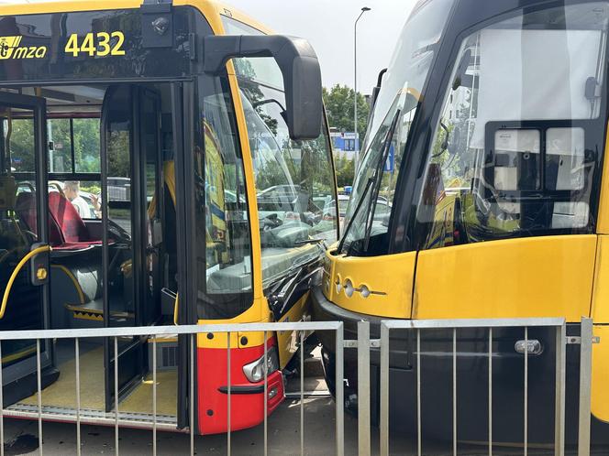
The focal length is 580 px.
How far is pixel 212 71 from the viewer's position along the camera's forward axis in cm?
333

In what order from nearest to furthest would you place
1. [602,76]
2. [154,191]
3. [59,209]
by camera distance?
[602,76]
[154,191]
[59,209]

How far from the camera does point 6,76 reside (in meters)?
3.58

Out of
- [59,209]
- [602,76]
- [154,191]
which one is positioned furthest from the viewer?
[59,209]

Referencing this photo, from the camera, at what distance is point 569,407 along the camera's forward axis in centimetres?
325

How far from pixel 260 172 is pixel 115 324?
1.64 metres

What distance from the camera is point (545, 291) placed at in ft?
10.5

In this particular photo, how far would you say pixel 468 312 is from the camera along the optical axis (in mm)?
3271

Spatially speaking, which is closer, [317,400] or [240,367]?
[240,367]

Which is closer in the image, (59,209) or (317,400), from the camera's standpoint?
(317,400)

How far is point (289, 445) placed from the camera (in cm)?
403

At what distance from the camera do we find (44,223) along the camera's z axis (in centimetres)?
437

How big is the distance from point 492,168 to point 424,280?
2.42ft

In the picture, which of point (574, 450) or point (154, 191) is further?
point (154, 191)

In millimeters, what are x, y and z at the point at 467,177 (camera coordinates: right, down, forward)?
(920, -288, 3303)

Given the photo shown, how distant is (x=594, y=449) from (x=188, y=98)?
3.05 meters

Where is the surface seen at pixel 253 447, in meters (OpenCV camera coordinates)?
(-0.35, 1.51, 4.02)

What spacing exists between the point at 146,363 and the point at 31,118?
1963mm

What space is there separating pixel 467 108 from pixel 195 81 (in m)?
1.55

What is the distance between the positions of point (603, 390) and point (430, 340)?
3.10ft

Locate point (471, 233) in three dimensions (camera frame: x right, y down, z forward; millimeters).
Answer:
(940, 33, 3283)

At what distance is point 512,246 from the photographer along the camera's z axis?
127 inches

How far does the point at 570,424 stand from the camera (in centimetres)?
326
